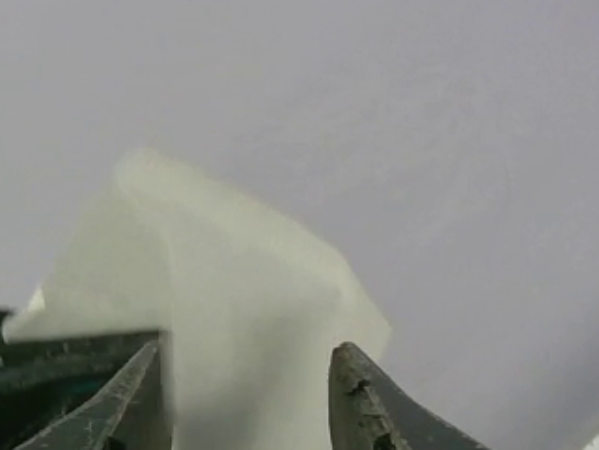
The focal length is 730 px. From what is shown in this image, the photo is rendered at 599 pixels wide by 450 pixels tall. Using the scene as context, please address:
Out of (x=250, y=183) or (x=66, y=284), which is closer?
(x=66, y=284)

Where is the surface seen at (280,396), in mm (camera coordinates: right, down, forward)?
(-4, 39, 163)

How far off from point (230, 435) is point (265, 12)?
0.480 metres

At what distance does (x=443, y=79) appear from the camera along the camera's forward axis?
0.638 metres

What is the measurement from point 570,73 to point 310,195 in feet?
0.849

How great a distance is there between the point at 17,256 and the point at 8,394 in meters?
0.442

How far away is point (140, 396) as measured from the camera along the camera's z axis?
11.3cm

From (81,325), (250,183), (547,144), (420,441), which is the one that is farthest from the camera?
(547,144)

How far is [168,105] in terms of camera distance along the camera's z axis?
579 mm

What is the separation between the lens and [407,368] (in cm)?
65.8

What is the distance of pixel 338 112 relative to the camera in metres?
0.617

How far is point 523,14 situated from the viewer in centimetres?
65.0

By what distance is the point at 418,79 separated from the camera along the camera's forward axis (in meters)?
0.632

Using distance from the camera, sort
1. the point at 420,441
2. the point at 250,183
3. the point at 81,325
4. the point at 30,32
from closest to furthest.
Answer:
1. the point at 420,441
2. the point at 81,325
3. the point at 30,32
4. the point at 250,183

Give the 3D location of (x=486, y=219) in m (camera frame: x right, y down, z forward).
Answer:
(0.166, -0.004, 0.663)

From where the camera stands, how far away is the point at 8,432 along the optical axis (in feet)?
0.496

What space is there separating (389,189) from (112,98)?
9.50 inches

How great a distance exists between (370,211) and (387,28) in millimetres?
151

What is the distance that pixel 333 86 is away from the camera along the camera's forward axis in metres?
0.613

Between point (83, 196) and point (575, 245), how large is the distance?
44.4cm

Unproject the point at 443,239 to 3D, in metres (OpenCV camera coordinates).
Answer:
(0.126, 0.014, 0.654)

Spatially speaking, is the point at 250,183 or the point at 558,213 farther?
the point at 558,213

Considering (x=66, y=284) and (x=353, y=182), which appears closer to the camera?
(x=66, y=284)
